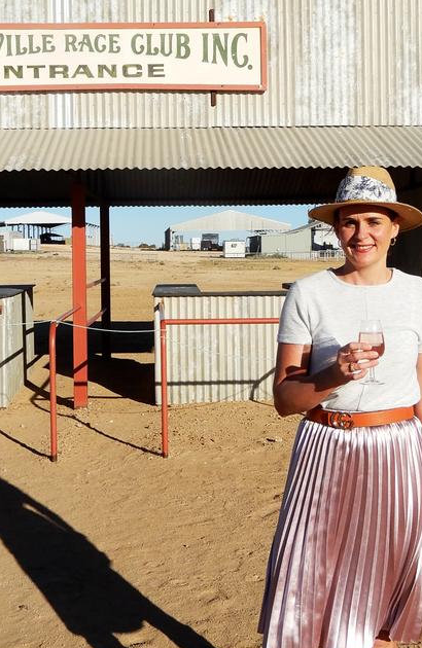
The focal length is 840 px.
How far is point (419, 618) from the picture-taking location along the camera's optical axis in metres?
2.46

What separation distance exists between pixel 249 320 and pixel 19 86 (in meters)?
4.40

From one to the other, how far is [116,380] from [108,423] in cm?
294

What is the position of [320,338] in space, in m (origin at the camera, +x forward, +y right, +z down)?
(2.40, 0.31, 0.04)

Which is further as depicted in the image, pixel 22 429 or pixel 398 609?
pixel 22 429

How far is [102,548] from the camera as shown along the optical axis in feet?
16.4

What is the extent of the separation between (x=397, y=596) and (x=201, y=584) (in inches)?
83.9

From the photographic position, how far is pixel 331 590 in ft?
7.97

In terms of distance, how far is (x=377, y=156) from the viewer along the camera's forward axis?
9276 mm

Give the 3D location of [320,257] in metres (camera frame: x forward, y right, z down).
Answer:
(53.44, 6.80, -4.07)

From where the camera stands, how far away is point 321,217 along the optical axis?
2.70 metres

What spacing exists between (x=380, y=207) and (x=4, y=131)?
8369mm

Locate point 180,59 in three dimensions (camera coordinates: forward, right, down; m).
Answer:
(10.22, -0.37, -3.10)

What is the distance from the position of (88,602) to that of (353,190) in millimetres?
2738

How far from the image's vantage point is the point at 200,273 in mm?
36037

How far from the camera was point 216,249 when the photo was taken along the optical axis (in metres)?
74.5

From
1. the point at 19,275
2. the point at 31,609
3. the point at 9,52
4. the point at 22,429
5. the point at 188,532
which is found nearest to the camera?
the point at 31,609

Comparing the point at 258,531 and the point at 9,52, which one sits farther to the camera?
the point at 9,52

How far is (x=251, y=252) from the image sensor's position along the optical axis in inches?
2423

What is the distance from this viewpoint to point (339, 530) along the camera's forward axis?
2.42m

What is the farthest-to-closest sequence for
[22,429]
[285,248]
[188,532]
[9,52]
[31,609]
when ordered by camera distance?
[285,248], [9,52], [22,429], [188,532], [31,609]

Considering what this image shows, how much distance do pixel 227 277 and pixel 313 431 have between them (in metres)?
30.2
